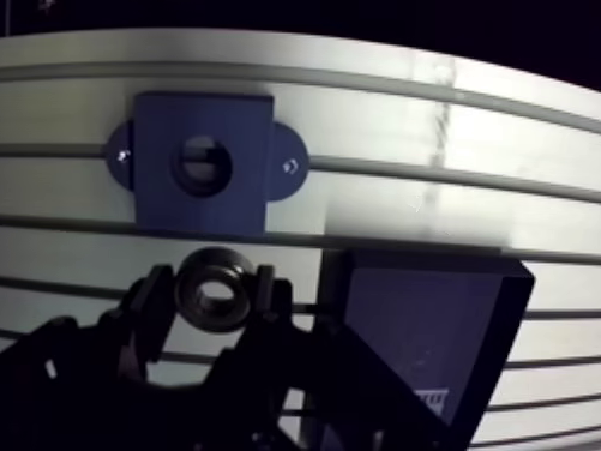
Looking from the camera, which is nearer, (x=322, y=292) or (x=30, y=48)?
(x=30, y=48)

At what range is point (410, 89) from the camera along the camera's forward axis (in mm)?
258

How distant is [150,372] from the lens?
32.2 cm

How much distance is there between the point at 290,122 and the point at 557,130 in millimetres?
175

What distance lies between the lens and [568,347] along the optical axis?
336 mm

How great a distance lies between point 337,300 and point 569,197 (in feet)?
0.593

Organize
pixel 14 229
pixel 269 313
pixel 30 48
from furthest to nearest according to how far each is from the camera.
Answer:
pixel 14 229
pixel 30 48
pixel 269 313

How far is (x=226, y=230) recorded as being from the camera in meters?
0.254

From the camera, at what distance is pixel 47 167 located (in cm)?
26.0

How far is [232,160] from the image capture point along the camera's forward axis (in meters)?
0.240

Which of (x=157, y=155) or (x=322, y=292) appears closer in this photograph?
(x=157, y=155)

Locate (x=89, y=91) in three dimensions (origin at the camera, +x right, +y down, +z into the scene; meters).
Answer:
(-0.125, -0.080, 0.244)

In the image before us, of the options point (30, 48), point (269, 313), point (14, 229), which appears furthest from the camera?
point (14, 229)

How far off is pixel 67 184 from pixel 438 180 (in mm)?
234

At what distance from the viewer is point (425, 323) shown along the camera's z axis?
30.8cm

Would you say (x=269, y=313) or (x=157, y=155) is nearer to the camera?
(x=269, y=313)

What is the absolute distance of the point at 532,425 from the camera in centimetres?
37.3

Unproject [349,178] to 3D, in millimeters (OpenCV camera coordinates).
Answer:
(29, -28, 273)

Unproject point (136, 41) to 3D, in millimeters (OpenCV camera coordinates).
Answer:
(-93, -105, 235)

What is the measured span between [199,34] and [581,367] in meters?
0.406

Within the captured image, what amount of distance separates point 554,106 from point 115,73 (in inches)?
10.81

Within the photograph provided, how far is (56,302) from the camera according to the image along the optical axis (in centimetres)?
29.6

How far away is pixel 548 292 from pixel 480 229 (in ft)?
0.289
